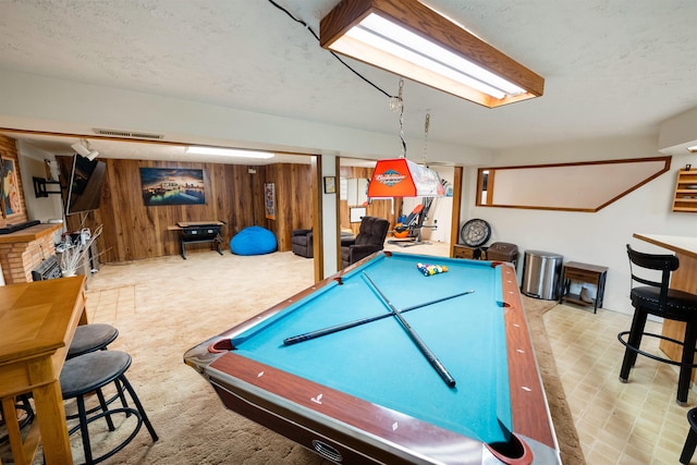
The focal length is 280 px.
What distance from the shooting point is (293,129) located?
288 cm

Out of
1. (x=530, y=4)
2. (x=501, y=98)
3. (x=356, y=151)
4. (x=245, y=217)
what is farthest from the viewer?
(x=245, y=217)

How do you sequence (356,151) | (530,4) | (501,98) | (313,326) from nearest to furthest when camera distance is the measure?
(530,4) → (313,326) → (501,98) → (356,151)

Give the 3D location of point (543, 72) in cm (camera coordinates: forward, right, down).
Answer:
(163, 115, -94)

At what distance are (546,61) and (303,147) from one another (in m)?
2.19

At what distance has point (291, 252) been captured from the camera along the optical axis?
6.88 meters

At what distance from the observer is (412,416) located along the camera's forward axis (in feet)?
3.01

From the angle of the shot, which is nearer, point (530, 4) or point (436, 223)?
point (530, 4)

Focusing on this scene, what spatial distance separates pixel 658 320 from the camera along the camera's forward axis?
3498 mm

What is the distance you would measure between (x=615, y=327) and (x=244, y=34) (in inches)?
182

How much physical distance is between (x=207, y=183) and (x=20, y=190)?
11.8 ft

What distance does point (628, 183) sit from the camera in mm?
4547

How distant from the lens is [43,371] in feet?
3.83

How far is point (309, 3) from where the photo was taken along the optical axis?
3.46 ft

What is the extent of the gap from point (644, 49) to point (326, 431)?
2214 millimetres

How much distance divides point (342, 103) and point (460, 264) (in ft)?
6.29

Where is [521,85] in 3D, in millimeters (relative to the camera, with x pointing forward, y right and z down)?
(1485, 925, -788)

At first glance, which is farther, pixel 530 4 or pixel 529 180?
pixel 529 180

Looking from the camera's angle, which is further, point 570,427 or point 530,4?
point 570,427

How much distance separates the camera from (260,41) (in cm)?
134

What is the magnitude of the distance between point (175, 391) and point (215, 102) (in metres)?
2.35

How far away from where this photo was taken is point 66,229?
5270 millimetres

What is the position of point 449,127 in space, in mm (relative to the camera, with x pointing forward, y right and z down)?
(3178, 1155, -1198)
